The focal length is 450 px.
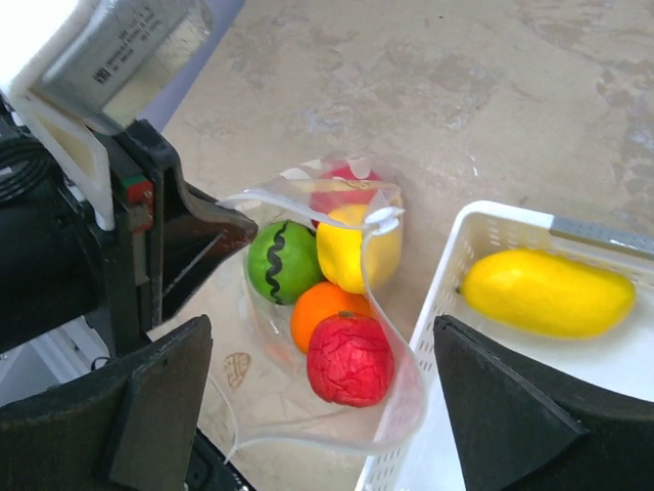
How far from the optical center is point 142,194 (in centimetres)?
13.5

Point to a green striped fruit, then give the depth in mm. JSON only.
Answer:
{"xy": [280, 261], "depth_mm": 397}

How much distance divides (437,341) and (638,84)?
38.6 cm

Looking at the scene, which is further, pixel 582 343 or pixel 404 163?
pixel 404 163

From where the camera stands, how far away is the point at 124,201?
5.18 inches

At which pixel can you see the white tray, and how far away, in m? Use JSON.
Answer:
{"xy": [500, 212], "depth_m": 0.327}

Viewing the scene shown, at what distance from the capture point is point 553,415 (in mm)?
71

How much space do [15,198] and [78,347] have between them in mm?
523

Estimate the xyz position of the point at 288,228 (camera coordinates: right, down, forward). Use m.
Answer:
(-0.035, -0.015, 0.410)

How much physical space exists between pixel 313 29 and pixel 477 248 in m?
0.371

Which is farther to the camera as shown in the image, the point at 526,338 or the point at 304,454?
the point at 304,454

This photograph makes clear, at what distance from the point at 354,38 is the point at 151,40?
0.482 meters

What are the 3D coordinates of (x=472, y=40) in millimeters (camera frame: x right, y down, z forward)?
(155, -218, 471)

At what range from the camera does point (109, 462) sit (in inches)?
3.10

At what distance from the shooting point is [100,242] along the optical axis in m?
0.132

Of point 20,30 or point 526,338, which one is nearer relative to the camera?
point 20,30

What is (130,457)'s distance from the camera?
0.087m

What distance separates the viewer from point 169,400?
0.108 m

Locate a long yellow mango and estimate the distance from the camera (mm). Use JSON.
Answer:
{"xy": [550, 292], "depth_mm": 323}

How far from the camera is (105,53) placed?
10.1 centimetres
